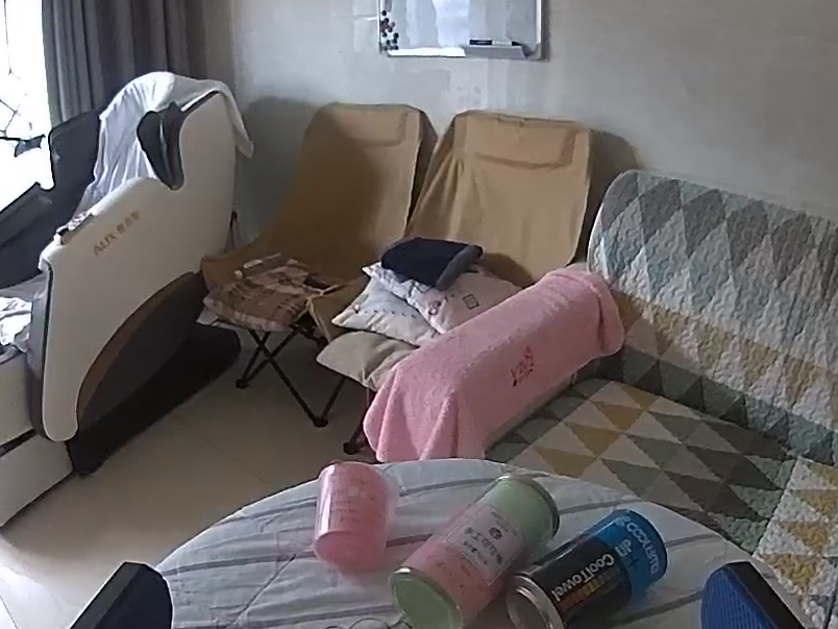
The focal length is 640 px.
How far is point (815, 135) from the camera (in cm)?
113.0
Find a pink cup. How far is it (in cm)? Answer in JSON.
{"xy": [350, 540], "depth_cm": 46.8}
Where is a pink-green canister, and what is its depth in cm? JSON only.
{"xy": [466, 563], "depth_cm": 41.7}
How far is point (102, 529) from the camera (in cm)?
149.1
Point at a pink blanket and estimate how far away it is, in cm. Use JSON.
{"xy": [443, 404], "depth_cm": 102.5}
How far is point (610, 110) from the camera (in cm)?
143.3
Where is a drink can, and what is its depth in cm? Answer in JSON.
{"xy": [616, 559], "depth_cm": 41.5}
